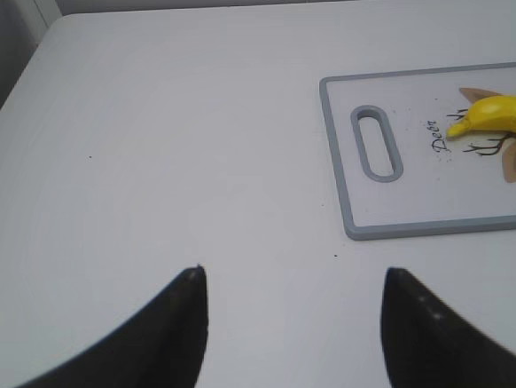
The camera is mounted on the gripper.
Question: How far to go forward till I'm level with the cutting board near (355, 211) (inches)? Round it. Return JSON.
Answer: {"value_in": 11}

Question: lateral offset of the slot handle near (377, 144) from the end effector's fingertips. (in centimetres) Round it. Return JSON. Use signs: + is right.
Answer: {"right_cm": 9}

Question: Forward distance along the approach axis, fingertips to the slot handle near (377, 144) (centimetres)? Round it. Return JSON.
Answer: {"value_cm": 35}

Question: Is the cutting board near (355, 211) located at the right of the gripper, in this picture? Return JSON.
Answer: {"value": true}

